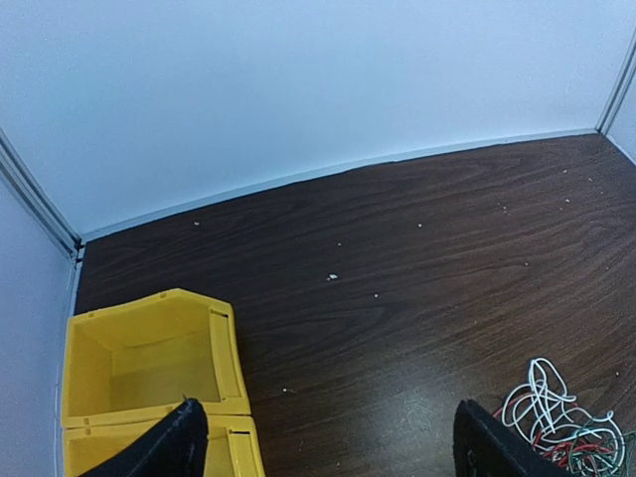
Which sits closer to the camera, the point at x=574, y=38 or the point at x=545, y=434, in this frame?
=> point at x=545, y=434
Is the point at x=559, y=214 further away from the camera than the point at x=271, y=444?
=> Yes
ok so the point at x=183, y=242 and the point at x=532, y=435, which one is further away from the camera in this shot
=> point at x=183, y=242
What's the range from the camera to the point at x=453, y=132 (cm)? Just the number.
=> 53.6
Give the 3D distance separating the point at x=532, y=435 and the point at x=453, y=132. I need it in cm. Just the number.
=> 48.1
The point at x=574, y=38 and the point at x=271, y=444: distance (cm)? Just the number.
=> 78.4
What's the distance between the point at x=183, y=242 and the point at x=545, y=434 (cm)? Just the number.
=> 50.0
